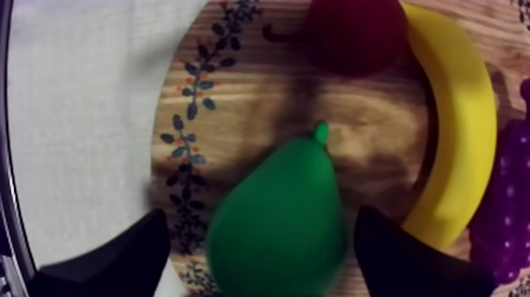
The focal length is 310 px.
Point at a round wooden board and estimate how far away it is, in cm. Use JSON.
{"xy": [371, 134], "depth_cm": 15.7}
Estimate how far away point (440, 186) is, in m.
0.132
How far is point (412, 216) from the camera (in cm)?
14.5
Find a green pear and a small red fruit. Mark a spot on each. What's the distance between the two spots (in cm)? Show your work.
Green pear: at (276, 222), depth ≈ 11.2 cm
Small red fruit: at (356, 32), depth ≈ 11.3 cm
Gap in the image plane ≈ 8.0 cm
Depth gap = 11.3 − 11.2 = 0.1 cm
Straight-line distance = √(gap in the image plane² + depth gap²) = √(8.0² + 0.1²) = 8.0 cm
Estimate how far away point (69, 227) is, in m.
0.172
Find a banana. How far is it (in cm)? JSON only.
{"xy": [461, 118], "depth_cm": 12.3}
